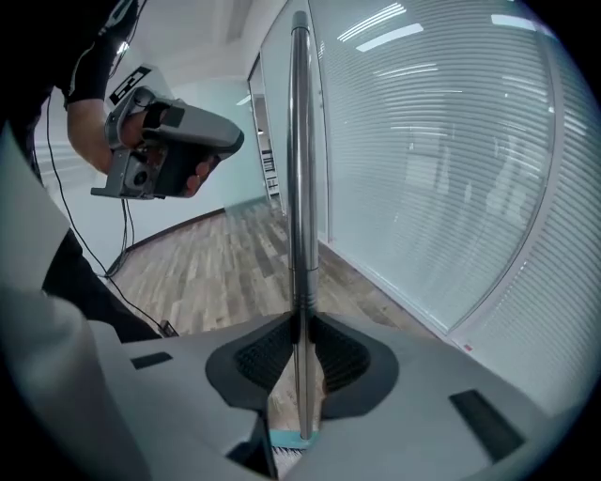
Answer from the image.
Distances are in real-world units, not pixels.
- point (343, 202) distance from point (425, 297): 72 centimeters
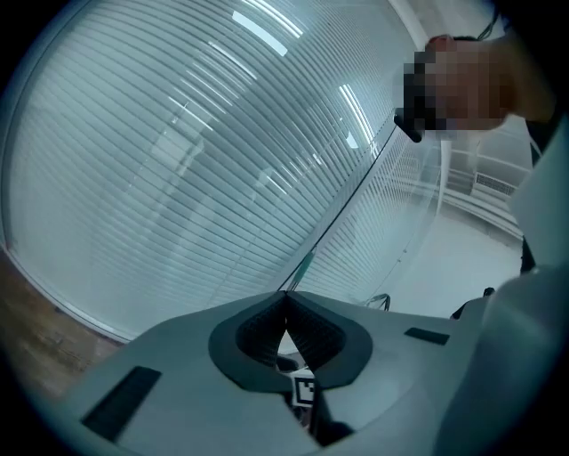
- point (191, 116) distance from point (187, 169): 10 centimeters
